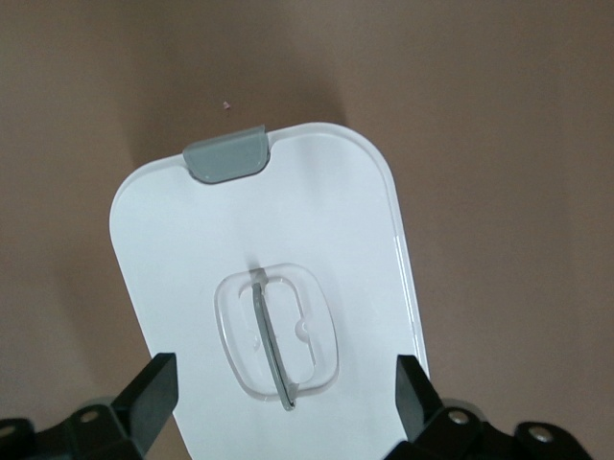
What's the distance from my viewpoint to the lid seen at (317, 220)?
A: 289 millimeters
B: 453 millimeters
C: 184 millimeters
A: 289 millimeters

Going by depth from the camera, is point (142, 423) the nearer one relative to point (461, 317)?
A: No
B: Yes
B: Yes

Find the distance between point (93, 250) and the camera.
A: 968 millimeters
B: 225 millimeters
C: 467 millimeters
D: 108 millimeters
C: 467 millimeters

